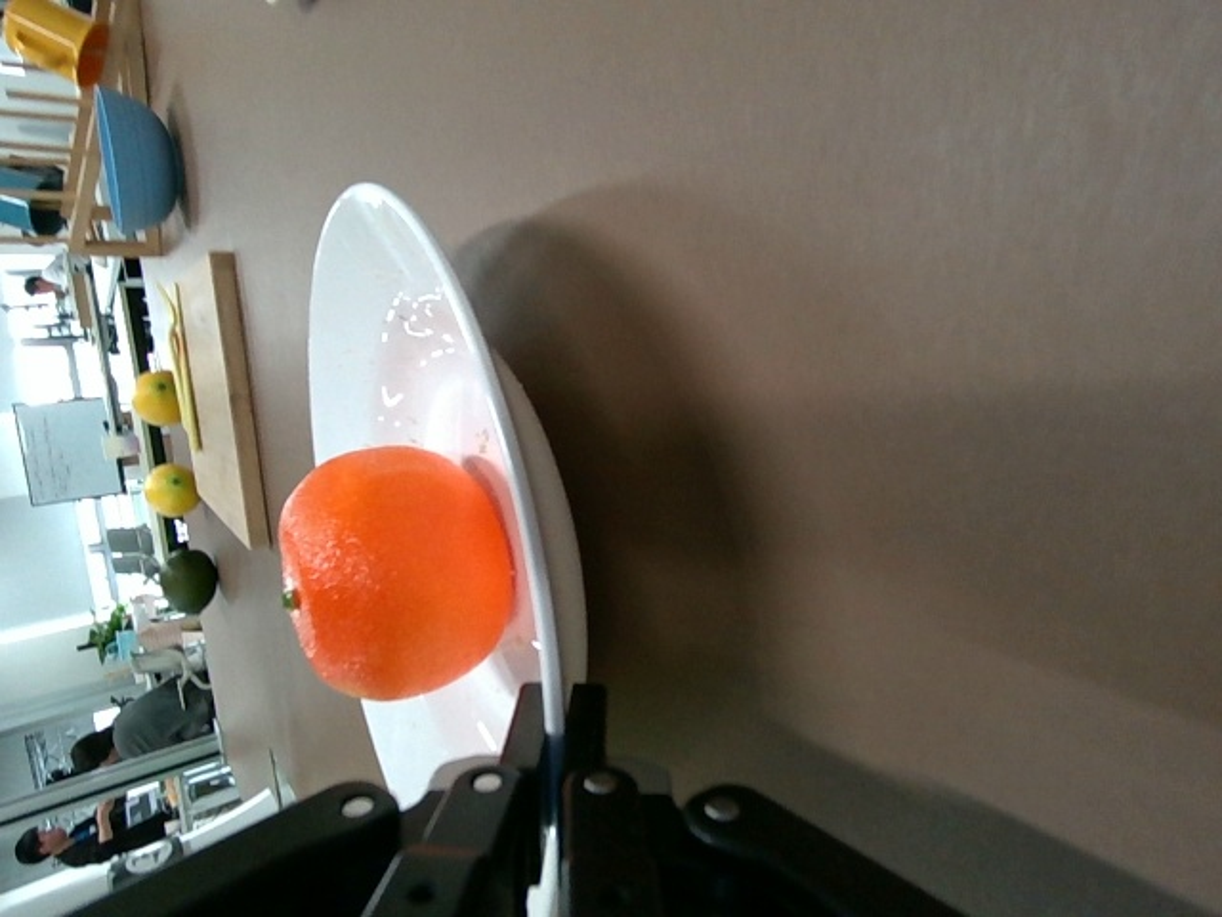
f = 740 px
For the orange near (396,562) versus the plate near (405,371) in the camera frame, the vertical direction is down.
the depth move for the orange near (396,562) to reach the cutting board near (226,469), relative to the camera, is farther
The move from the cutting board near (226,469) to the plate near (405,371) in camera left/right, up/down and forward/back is 274 millimetres right, 37 millimetres up and 402 millimetres back.
